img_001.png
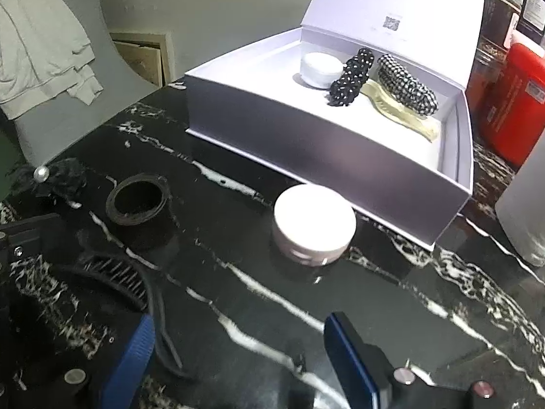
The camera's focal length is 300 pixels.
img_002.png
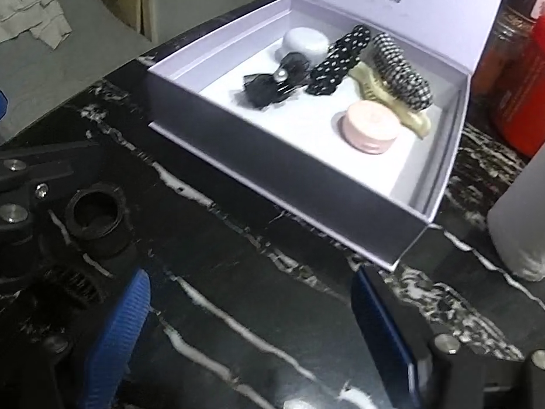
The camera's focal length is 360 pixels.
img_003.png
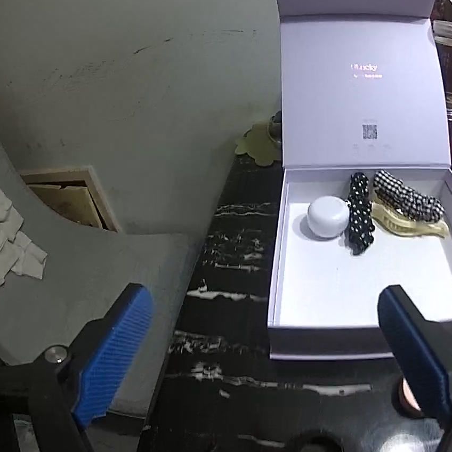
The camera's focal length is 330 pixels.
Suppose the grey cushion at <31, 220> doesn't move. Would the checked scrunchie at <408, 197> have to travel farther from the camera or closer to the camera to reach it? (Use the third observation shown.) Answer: farther
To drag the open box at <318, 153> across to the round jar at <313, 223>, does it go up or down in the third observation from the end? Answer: down
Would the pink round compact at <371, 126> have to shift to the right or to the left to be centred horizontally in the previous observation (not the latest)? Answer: left
